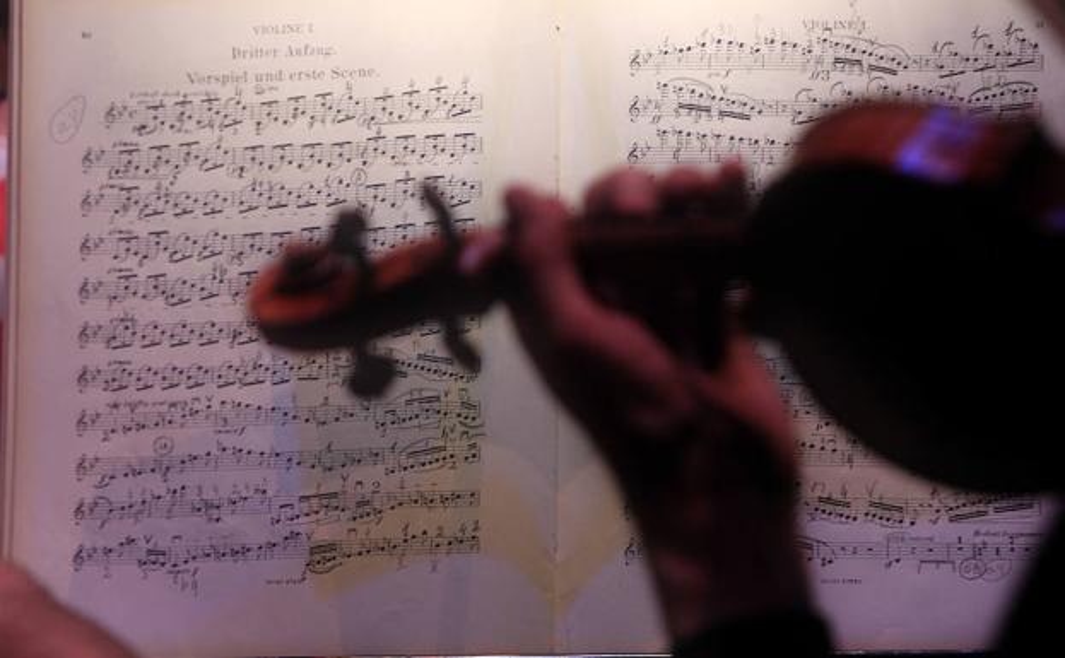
Operator: Where along the depth axis is the tuning peg at x=351, y=240, counting from the camera, in inches? Format: JSON
Robot: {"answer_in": 21.1}
Operator: Tell me the distance from the camera to the spot at x=768, y=94. Give it in inches. Format: JSON
Robot: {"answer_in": 21.2}
Operator: What distance is the spot at x=985, y=38 from the camera at, in inches? Format: JSON
Robot: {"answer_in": 21.3}
Operator: Of the spot at x=612, y=352 and the spot at x=141, y=434, which has the smaller depth? Format: JSON
Robot: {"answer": "spot at x=612, y=352"}
Operator: Distance between the spot at x=985, y=38 and the tuning peg at x=351, y=240 please
Give it in inches. Format: JSON
Robot: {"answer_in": 9.7}
